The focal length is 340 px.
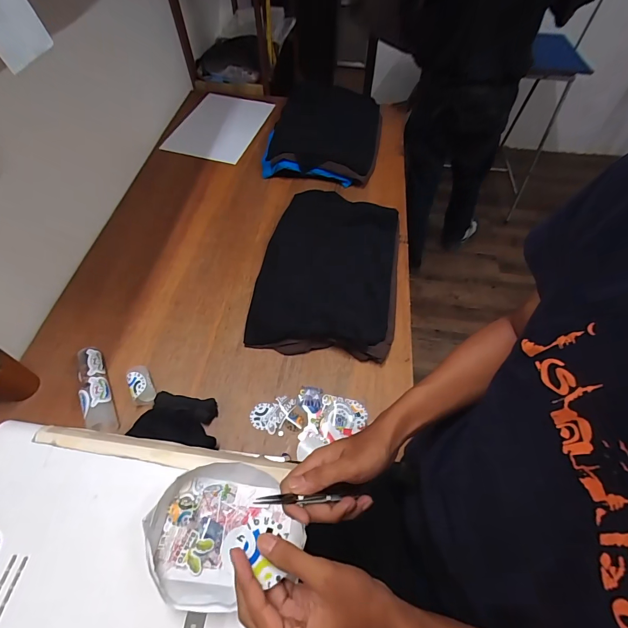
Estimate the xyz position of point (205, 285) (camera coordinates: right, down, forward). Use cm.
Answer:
(-28.6, -7.6, 91.0)

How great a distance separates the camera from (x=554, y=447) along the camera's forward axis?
29.1cm

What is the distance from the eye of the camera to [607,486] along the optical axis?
0.247m

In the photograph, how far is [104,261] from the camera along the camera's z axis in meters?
0.951

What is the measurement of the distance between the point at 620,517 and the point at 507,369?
0.463 ft

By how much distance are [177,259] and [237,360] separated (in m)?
0.343

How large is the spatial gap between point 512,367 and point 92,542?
0.582 m

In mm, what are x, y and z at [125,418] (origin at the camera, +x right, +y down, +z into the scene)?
(-394, 220, 721)

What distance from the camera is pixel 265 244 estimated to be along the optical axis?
101.2cm

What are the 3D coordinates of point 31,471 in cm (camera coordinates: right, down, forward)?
(-41.7, 23.3, 50.8)

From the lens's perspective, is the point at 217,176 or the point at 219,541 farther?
the point at 217,176

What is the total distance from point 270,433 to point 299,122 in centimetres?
132.0

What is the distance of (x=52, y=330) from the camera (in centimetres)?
81.5

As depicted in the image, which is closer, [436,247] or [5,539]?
[5,539]

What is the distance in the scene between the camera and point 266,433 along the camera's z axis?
0.720 meters

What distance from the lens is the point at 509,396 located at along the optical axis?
342 mm

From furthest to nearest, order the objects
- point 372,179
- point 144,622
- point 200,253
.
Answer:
1. point 372,179
2. point 200,253
3. point 144,622

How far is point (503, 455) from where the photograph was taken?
341 millimetres

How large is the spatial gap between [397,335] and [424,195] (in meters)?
1.352

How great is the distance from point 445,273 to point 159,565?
192.3cm

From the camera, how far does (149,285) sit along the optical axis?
92.0 centimetres

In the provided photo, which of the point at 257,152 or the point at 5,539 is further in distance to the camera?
the point at 257,152

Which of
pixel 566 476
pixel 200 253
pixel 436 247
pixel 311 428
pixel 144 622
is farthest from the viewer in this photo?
pixel 436 247
